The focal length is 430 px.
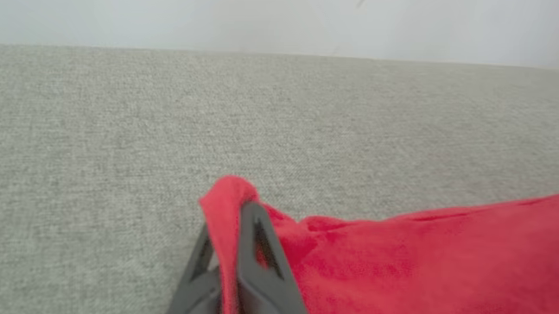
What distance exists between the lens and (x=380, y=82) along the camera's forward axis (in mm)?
246

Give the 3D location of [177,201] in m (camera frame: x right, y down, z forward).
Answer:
(-0.031, 0.013, 0.123)

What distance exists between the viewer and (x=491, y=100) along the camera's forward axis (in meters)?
0.256

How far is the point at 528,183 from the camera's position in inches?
7.02

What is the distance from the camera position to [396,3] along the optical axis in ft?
1.472

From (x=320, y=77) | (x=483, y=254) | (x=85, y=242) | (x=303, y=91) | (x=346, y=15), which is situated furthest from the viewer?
(x=346, y=15)

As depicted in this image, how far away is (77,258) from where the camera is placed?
99 mm

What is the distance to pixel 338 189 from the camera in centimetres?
14.5

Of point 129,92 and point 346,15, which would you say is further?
point 346,15

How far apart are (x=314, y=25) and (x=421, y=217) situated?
0.329 metres

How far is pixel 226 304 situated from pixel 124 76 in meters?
0.144

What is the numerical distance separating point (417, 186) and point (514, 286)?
0.155 feet

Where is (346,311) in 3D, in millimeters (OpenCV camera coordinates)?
(16, 38, 104)

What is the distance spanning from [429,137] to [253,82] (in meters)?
0.084

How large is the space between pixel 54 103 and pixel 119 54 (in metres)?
0.061

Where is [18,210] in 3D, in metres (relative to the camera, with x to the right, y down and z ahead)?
(-0.071, 0.015, 0.107)

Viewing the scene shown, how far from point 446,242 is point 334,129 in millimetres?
67

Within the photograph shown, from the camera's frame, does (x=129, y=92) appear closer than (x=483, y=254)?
No

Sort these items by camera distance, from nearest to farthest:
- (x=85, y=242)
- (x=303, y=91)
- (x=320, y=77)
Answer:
(x=85, y=242) → (x=303, y=91) → (x=320, y=77)

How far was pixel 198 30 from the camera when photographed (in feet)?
1.273

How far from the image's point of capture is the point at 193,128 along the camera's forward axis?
158mm

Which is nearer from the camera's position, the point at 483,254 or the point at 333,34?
the point at 483,254

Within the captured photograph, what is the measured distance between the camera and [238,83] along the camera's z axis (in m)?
0.203
